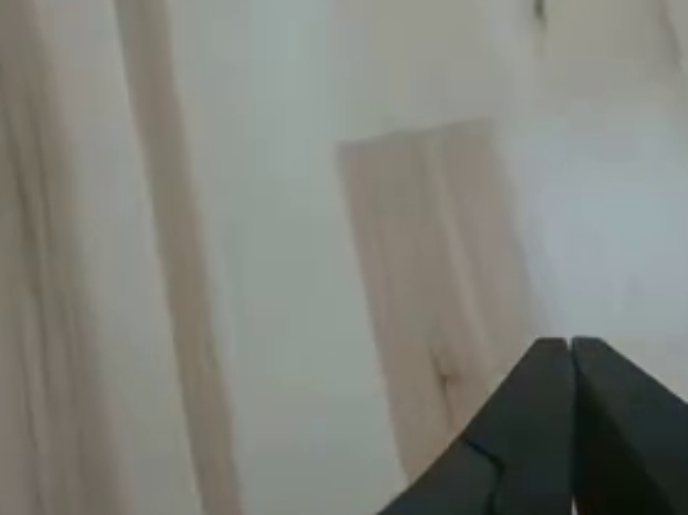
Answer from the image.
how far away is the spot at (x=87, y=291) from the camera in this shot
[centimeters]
I'd estimate 19 centimeters.
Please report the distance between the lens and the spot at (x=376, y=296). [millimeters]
Depth: 186 millimeters.
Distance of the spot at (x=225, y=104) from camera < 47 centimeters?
yes
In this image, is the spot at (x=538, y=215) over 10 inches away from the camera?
no
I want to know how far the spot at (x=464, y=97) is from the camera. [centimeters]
Its depth is about 19 centimeters.
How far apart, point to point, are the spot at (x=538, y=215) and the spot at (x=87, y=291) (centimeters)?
That's roughly 10 centimeters.
